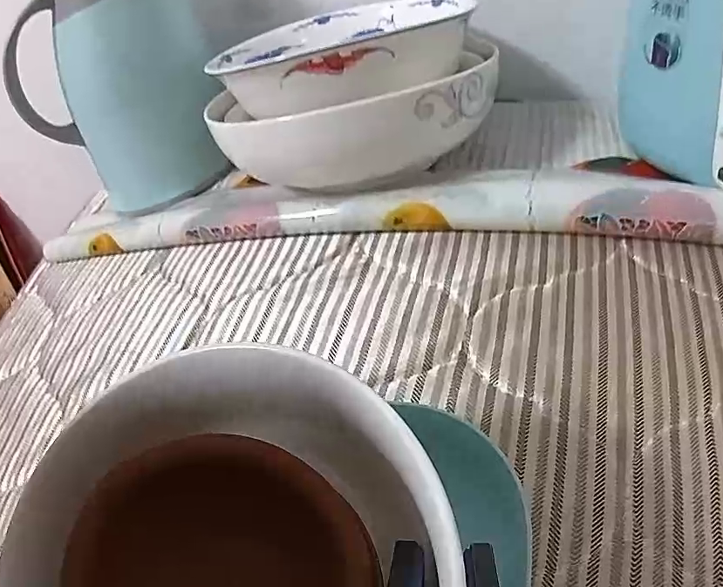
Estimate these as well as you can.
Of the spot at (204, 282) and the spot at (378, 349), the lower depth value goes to the spot at (378, 349).
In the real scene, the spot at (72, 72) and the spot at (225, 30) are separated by 147 mm, point to point.
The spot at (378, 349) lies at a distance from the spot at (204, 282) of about 136 mm.
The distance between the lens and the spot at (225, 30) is 435 mm.
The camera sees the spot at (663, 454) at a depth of 176 mm.
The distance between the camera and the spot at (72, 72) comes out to 340 mm.
